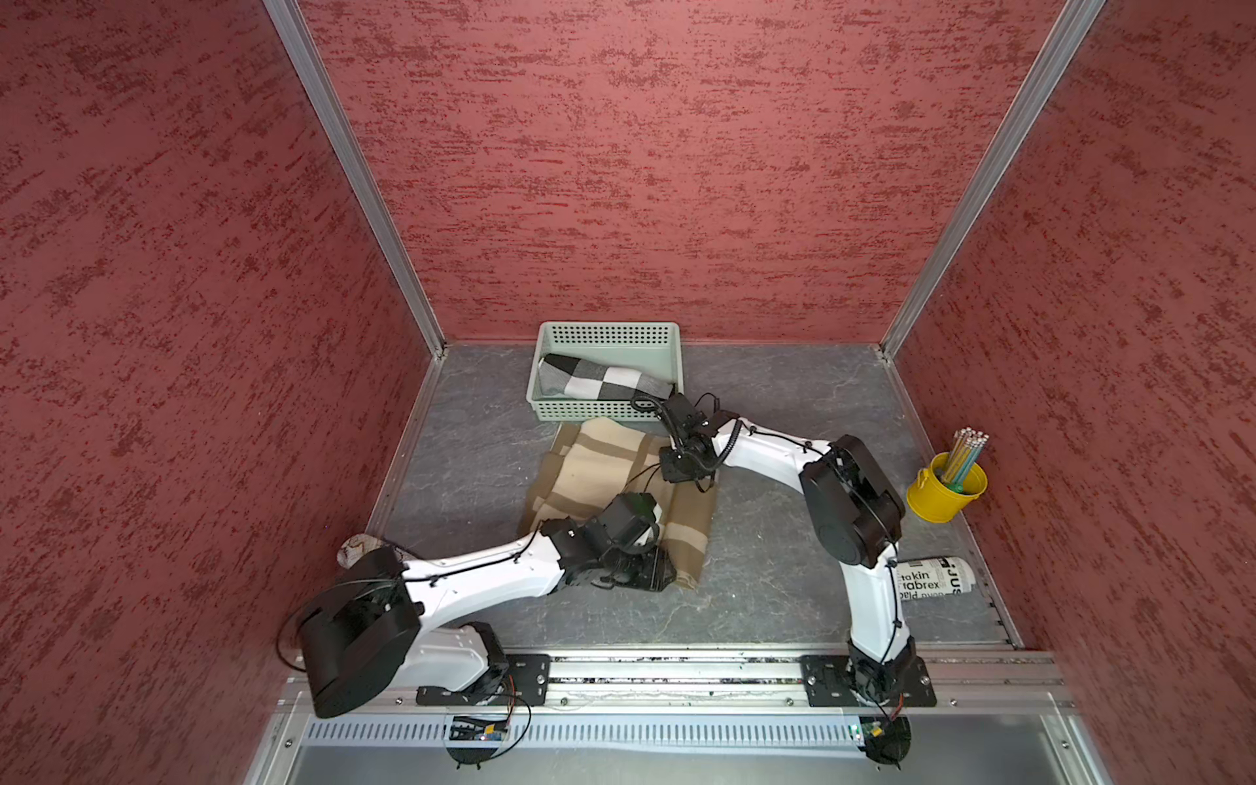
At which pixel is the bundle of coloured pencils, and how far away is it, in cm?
(969, 442), 84.1 cm
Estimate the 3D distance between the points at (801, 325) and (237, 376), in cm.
113.3
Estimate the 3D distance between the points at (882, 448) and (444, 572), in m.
0.924
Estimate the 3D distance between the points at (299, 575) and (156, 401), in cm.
37.1
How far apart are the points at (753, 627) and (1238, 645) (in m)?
0.572
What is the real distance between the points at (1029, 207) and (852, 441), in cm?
62.7
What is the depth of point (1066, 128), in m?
0.756
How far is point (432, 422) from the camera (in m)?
1.087
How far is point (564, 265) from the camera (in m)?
1.075
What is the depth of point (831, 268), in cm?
108.6
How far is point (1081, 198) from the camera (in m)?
0.728
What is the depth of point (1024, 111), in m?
0.812
